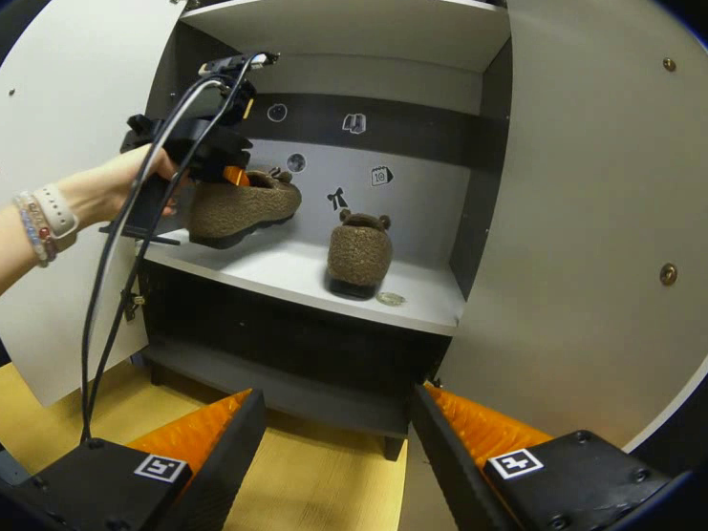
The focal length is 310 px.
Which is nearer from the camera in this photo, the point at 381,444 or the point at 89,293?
the point at 89,293

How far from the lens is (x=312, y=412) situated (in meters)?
0.392

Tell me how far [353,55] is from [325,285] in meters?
0.515

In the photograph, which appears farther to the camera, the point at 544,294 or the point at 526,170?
the point at 526,170

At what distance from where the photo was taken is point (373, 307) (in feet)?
1.131

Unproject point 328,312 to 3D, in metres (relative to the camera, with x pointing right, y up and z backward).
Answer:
(-0.055, -0.116, -0.653)

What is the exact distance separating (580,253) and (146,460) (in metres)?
0.213

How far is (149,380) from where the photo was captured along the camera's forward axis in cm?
48.9

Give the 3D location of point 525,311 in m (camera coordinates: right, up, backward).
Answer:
(0.118, -0.036, -0.185)

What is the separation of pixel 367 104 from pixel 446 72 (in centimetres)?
18.0

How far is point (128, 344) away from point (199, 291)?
23.0 centimetres

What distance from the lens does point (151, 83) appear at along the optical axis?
29.4cm

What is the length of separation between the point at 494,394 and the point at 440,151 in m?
0.479

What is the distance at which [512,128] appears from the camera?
0.241m

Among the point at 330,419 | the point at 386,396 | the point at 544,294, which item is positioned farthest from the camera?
the point at 386,396

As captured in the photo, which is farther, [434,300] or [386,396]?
[386,396]

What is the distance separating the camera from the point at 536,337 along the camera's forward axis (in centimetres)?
16.1

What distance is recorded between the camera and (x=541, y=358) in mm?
147

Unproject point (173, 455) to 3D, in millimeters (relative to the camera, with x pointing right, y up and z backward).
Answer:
(-62, -77, -73)

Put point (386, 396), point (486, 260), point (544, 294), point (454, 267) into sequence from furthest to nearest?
1. point (454, 267)
2. point (386, 396)
3. point (486, 260)
4. point (544, 294)

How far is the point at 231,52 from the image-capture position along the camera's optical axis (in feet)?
1.453

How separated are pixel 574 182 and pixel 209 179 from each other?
33.2 centimetres

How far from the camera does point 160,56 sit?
0.922 feet
